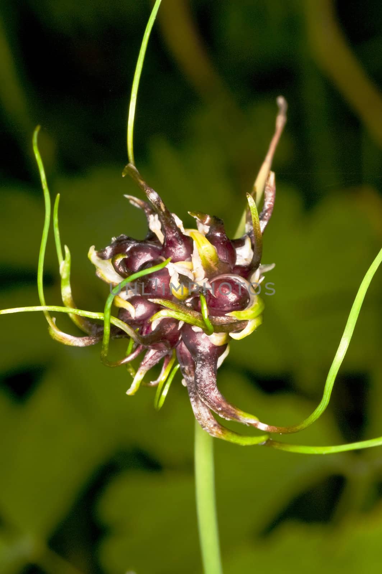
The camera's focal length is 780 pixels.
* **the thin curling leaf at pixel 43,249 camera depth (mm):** 90
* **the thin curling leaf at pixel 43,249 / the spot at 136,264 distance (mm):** 12
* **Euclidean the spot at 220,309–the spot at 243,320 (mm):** 3
